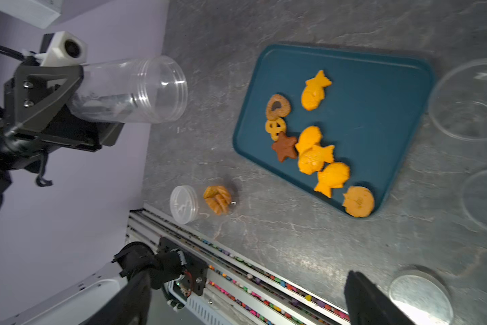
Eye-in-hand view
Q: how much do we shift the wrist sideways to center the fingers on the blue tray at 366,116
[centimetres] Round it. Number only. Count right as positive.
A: 18
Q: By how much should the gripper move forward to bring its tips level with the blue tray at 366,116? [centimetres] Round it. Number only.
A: 27
